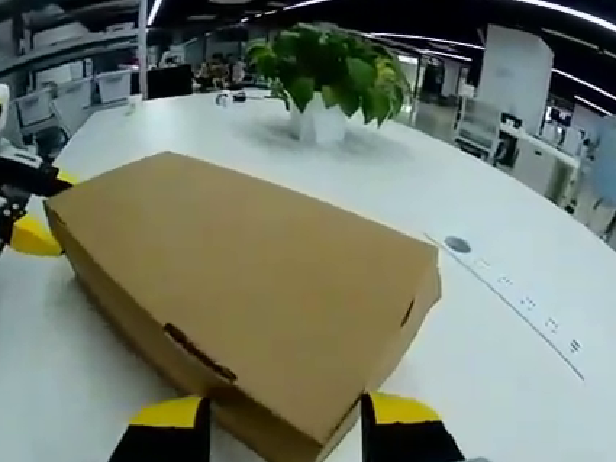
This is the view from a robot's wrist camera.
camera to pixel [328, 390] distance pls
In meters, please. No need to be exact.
0.10
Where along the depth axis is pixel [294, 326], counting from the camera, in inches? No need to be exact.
5
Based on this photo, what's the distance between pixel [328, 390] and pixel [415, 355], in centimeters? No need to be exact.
16
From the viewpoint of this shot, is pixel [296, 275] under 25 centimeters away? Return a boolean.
true
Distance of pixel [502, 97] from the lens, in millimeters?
4067
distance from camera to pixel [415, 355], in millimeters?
225
